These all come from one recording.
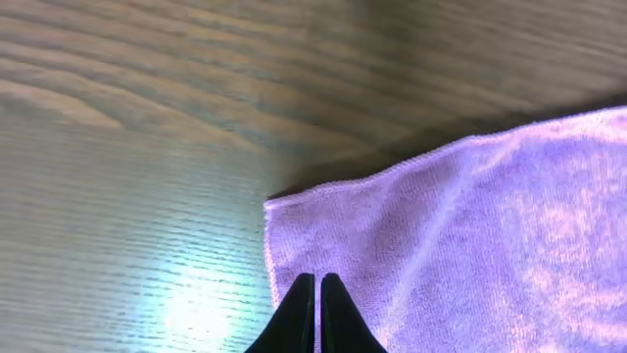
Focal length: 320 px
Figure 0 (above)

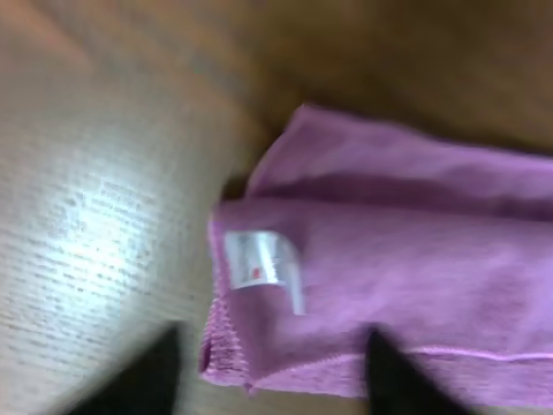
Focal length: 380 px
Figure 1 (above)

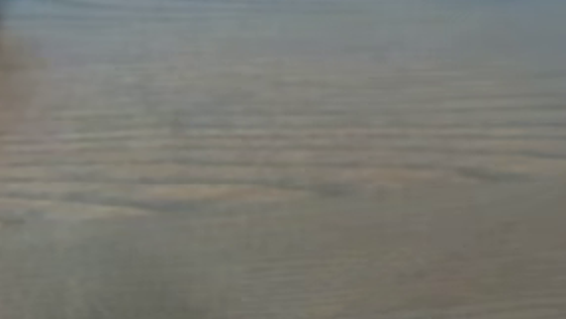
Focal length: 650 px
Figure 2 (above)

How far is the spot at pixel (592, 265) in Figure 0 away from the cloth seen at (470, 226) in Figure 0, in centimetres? 8.2 centimeters
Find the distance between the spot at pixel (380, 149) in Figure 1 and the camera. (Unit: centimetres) 15.2 centimeters
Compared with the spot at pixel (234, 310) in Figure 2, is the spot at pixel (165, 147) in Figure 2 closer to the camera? nope
